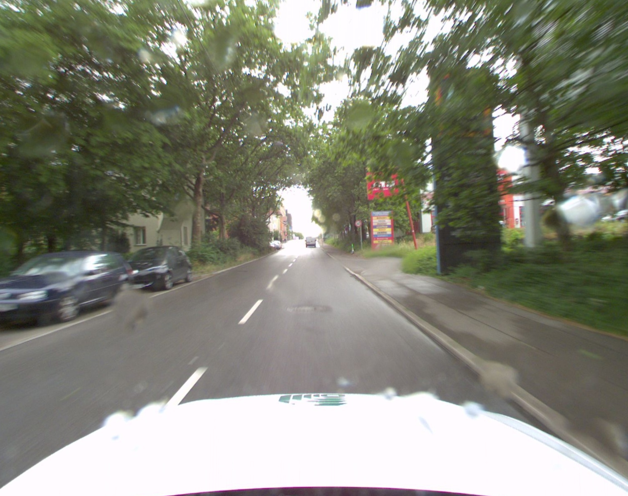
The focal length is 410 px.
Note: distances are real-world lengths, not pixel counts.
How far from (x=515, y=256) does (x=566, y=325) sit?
597 cm

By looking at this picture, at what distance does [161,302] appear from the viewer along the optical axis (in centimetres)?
1044

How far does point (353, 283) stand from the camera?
14.6 metres

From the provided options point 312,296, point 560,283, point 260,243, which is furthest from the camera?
point 260,243

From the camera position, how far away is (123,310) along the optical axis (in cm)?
946

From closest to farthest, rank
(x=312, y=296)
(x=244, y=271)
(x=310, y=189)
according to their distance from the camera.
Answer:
(x=312, y=296)
(x=244, y=271)
(x=310, y=189)

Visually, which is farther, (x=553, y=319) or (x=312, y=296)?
(x=312, y=296)

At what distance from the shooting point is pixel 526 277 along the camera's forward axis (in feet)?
29.9

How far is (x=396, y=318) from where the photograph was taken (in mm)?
7995

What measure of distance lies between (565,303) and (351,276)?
1096 cm

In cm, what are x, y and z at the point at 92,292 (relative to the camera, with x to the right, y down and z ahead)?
(-514, 101, 934)

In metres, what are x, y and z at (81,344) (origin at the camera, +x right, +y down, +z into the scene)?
(-3.61, 1.47, 6.26)

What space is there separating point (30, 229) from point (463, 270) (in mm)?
17098

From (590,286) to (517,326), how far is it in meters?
1.43

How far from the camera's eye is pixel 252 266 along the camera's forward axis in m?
25.0

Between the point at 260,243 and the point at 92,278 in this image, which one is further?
the point at 260,243

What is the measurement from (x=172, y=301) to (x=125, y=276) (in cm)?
148

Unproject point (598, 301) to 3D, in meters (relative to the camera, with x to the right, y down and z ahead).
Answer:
(4.39, 0.80, 6.38)

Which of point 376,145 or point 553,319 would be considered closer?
point 553,319

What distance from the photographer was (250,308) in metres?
9.38

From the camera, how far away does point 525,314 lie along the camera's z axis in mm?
7223

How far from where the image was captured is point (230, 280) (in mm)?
16408

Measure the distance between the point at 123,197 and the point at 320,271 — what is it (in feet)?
32.6
